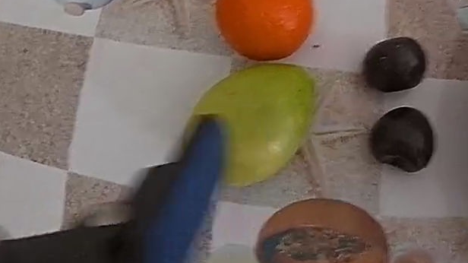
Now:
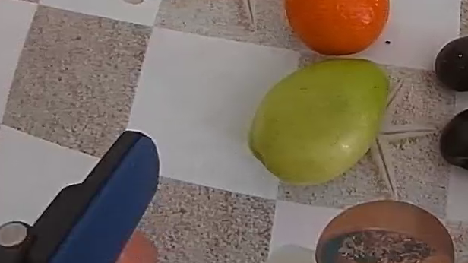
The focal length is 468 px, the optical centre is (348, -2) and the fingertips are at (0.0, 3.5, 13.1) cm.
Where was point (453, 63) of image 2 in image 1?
[378, 65]
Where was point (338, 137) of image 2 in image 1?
[267, 140]
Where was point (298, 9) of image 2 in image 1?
[226, 17]
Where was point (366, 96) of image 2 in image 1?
[291, 100]
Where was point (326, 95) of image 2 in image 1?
[254, 99]
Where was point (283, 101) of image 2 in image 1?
[214, 106]
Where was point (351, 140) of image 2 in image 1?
[279, 141]
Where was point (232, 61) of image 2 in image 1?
[168, 68]
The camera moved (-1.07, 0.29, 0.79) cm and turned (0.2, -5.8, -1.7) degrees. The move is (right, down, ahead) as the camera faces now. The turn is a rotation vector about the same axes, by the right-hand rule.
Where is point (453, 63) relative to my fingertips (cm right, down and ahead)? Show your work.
Same point in image 1: (378, 65)
Lens distortion: too large to triangulate
Depth by eye ≈ 17.4 cm
Right of the camera = (x - centre x) × depth / focal length = (453 - 348) × 17.4 / 468 = 3.9 cm
Down from the camera = (y - centre y) × depth / focal length = (63 - (-2)) × 17.4 / 468 = 2.4 cm
Offset = (right, down, depth) - fingertips = (3.9, 2.4, 17.4) - (0.0, 3.5, 13.1) = (3.9, -1.1, 4.3) cm
Would closing now pinch that exact spot? no
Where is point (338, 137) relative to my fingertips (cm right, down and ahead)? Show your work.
Same point in image 1: (267, 140)
Lens distortion: too large to triangulate
Depth by eye ≈ 14.8 cm
Right of the camera ≈ -0.3 cm
Down from the camera ≈ 4.6 cm
Offset = (right, down, depth) - fingertips = (-0.3, 4.6, 14.8) - (0.0, 3.5, 13.1) = (-0.3, 1.1, 1.7) cm
Would closing now pinch that exact spot? maybe
